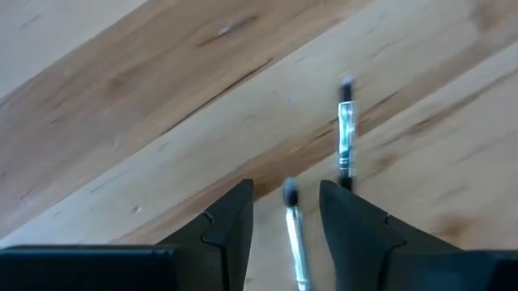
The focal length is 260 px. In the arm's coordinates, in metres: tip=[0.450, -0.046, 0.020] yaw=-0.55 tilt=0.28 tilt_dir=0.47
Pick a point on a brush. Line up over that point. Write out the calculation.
Brush: at (293, 234)
Where the gripper would land: (284, 192)
Offset right in the picture ≈ 0.005 m
Offset up in the picture ≈ -0.019 m
Picture right, in the arm's axes = (cos(yaw), sin(yaw)) = (cos(-0.55), sin(-0.55)) = (0.853, -0.523)
Picture up, in the arm's axes = (-sin(yaw), cos(yaw)) = (0.523, 0.853)
Move = offset right * picture right + offset up * picture up = 0.005 * (0.853, -0.523) + (-0.019) * (0.523, 0.853) = (-0.006, -0.019) m
Target = tip + move = (0.450, -0.046) + (-0.006, -0.019) = (0.444, -0.065) m
Length of the move = sqrt((-0.006)^2 + (-0.019)^2) = 0.01992 m
Lined up before the move (within 0.02 m)? 0.01992 < 0.02, so yes
